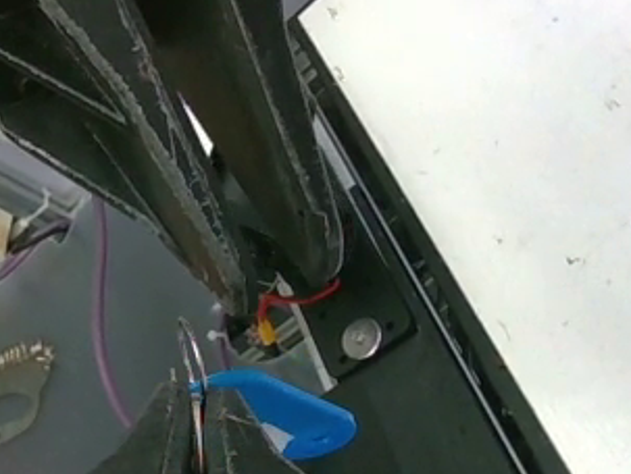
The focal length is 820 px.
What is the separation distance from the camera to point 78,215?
84.0cm

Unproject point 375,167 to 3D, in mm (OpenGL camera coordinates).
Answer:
(44, 52, -636)

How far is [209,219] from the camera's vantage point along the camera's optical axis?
0.136 metres

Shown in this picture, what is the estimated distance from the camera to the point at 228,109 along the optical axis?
0.496 feet

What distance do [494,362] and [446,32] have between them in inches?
10.54

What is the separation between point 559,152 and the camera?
1.801 feet

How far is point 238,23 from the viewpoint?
13.9 centimetres

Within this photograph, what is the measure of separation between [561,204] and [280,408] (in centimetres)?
40.6

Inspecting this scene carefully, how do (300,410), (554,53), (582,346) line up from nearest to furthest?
(300,410), (582,346), (554,53)

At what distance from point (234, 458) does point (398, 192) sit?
52.1 centimetres

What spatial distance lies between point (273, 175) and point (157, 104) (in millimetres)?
24

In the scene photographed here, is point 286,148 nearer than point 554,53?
Yes

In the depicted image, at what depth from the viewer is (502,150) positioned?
57.5 cm

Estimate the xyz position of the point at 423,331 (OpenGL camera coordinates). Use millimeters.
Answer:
(70, -63, -549)

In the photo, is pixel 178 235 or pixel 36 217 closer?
pixel 178 235

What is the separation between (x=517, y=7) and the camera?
619 millimetres

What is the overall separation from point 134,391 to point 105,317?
0.097m

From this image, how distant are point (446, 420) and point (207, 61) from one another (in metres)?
0.403

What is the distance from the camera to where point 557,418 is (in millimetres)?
475

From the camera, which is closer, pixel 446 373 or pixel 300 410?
pixel 300 410

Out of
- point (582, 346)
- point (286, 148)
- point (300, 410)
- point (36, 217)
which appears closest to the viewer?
point (286, 148)

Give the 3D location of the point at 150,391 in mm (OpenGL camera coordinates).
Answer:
(-138, -130, -672)

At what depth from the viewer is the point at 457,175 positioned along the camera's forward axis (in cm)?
58.9
